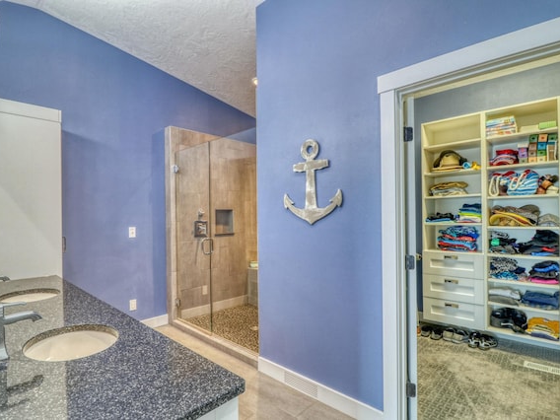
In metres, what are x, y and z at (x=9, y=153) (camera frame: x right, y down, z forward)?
(-1.89, -0.40, 2.16)

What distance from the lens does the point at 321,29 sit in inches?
81.8

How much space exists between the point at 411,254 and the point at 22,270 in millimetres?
2615

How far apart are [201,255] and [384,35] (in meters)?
2.84

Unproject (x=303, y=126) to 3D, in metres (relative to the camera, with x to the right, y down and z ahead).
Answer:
(0.16, -0.59, 2.19)

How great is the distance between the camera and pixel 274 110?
240 centimetres

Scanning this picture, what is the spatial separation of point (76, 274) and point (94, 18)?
7.98ft

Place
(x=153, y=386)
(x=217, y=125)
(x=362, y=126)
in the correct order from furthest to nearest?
1. (x=217, y=125)
2. (x=362, y=126)
3. (x=153, y=386)

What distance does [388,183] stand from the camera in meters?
1.76

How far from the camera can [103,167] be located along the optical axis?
10.5ft

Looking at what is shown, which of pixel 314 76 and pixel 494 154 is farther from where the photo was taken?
pixel 494 154

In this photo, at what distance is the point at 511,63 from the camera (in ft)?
4.71

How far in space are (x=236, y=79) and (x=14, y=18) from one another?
207cm

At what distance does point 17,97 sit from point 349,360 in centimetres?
343

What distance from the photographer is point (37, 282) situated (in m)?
2.01

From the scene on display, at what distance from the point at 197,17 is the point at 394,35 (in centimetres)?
182

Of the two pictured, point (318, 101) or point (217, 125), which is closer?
point (318, 101)

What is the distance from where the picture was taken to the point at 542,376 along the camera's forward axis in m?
2.34

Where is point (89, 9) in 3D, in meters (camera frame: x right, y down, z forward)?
(-1.71, -1.79, 2.76)

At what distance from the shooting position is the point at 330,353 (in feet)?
6.68

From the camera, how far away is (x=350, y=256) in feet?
6.38

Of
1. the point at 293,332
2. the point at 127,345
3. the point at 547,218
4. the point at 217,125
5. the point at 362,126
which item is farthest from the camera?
the point at 217,125

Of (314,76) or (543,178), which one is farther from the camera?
(543,178)
